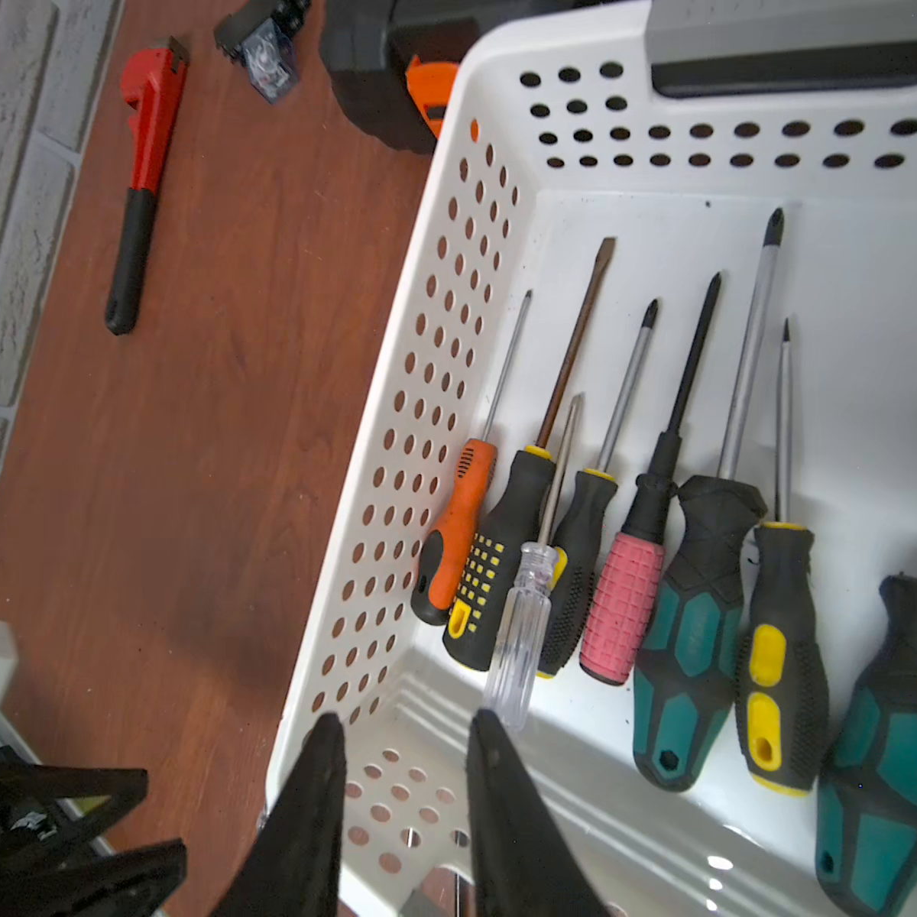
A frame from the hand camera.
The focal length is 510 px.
1. Given the gripper's current pointing direction, how far ahead of the fingertips is the flat-blade screwdriver near column 513, row 520 in centimeters? Leave out the unit.
12.4
2. The flat-blade screwdriver near column 513, row 520 is on the left or the right of the end effector?
right
